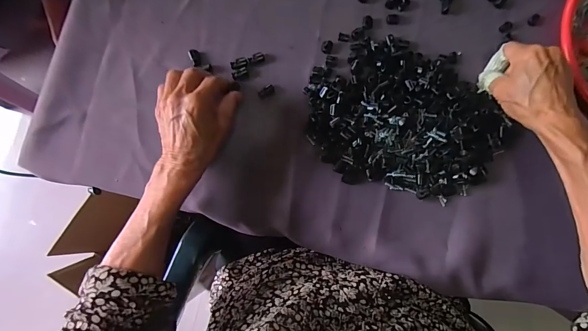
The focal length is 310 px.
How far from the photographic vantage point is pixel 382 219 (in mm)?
367

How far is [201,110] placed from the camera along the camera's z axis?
1.087ft

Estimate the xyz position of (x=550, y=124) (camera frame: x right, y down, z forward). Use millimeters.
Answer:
(247, -39, 289)

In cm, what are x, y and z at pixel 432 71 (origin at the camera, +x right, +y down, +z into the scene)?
(17.0, -11.4, 37.9)

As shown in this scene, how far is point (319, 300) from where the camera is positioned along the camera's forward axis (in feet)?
0.983

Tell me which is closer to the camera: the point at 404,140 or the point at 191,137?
the point at 191,137

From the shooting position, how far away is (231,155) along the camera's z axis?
38.8 centimetres

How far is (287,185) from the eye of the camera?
377mm

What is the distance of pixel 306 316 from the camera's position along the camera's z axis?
277 millimetres

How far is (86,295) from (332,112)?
0.307 m

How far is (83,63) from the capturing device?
0.408m

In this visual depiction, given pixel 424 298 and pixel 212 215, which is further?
pixel 212 215

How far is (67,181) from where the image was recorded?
0.399 metres

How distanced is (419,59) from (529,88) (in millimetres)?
126

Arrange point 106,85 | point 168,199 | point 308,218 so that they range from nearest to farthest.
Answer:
point 168,199 → point 308,218 → point 106,85

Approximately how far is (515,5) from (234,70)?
36.7 cm

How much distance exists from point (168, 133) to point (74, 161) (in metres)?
0.151

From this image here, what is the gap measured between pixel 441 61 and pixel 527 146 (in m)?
0.146

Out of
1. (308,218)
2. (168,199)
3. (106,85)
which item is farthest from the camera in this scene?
(106,85)

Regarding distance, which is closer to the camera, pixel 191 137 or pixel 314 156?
pixel 191 137

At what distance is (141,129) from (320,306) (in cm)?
30.1

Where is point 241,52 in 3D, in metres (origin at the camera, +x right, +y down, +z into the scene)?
(-0.065, -0.141, 0.405)

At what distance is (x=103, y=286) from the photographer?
28.4cm
